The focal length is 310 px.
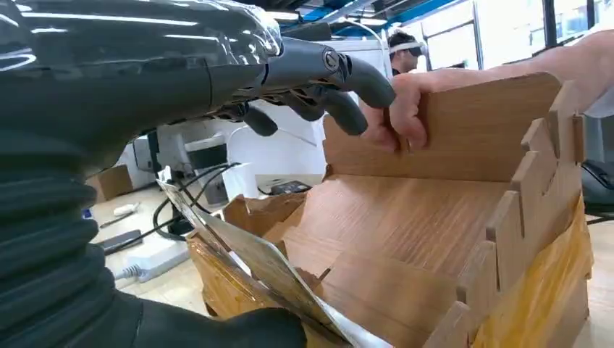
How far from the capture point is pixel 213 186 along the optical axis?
0.616 meters

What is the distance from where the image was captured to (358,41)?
47.0cm

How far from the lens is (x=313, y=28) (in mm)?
514
